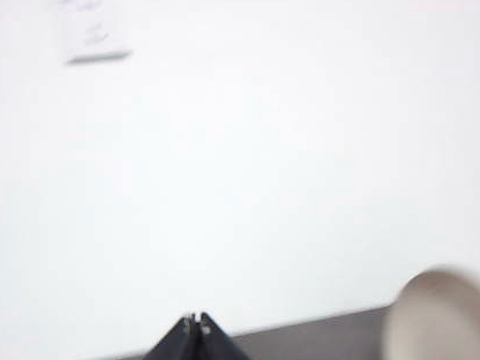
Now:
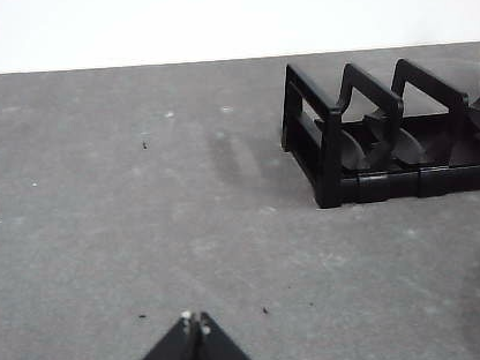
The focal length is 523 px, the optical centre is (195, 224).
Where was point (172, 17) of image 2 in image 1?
[122, 320]
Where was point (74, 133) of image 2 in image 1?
out of view
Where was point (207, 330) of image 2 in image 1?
on the gripper
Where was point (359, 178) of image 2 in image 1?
out of view
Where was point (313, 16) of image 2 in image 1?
[240, 302]
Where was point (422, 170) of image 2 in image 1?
out of view
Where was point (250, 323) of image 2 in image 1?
out of view
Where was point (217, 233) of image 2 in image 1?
out of view
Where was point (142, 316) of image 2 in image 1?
out of view
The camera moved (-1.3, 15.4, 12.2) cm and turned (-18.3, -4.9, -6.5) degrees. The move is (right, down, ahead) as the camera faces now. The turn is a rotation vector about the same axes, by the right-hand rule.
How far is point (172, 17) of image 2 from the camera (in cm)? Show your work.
Same point in image 1: (122, 320)
Lens distortion: small
Without the rotation = (122, 320) rotated by (18.3, 4.9, 6.5) degrees = (167, 145)
Shift in y = 145 − 17 = 128 px
Pixels from centre = 145 − 224 = -79 px
Depth = (focal length × move down − pixels from centre × move ahead) / shift = (523 × 15.4 − (-79) × 12.2) / 128 = (8054.2 − (-963.8)) / 128 = 9018 / 128 = 70.5 cm
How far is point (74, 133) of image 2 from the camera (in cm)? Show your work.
Same point in image 1: out of view, so can't triangulate
Estimated depth ≈ 53.9 cm
